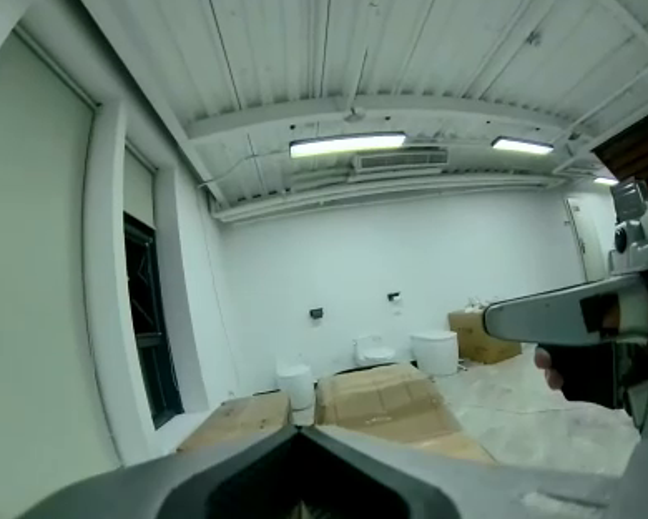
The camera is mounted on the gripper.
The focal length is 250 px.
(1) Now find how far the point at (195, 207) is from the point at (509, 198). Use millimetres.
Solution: 4365 millimetres
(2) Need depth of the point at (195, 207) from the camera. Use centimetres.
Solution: 215.6 centimetres
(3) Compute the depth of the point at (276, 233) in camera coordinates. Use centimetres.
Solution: 305.4 centimetres
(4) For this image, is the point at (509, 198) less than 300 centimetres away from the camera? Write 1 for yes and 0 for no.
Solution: 0
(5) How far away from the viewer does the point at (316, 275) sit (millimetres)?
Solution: 2990 millimetres
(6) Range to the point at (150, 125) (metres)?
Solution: 1.422 metres
